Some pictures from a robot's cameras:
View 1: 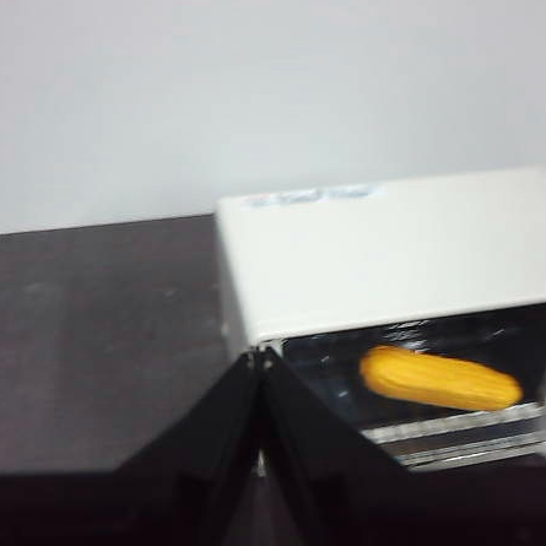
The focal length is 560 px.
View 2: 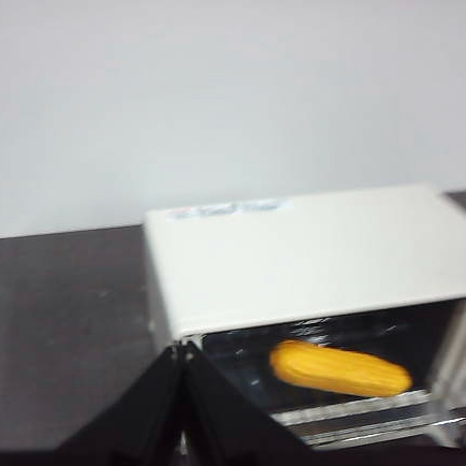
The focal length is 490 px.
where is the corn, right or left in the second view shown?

right

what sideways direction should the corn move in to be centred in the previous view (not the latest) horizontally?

left

